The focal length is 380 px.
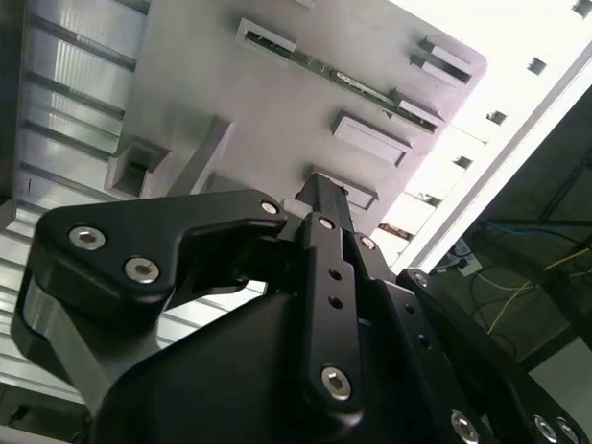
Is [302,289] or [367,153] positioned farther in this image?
[367,153]

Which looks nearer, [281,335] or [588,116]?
[281,335]

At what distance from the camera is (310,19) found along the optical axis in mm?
239

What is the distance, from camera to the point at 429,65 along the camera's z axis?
23.0cm

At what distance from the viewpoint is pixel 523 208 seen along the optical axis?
1.20m

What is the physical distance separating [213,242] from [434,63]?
0.20 meters

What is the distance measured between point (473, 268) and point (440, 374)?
55.93 inches

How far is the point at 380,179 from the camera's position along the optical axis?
29.9 centimetres

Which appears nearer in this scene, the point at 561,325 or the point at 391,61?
the point at 391,61

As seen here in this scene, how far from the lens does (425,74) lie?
25.5 centimetres

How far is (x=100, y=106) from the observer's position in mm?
281

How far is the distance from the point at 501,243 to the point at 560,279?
0.30 meters

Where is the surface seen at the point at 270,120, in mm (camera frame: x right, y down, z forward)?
(-19, -74, 276)

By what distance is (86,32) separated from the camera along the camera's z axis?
253 mm

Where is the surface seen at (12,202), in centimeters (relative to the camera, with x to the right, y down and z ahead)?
(-23.4, -1.6, 31.1)

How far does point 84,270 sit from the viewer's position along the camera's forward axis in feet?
0.22

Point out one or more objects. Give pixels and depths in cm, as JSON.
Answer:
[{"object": "plate", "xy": [231, 96], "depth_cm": 26.8}, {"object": "ram", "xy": [365, 88], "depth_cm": 25.5}]

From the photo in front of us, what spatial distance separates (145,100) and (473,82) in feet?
0.73
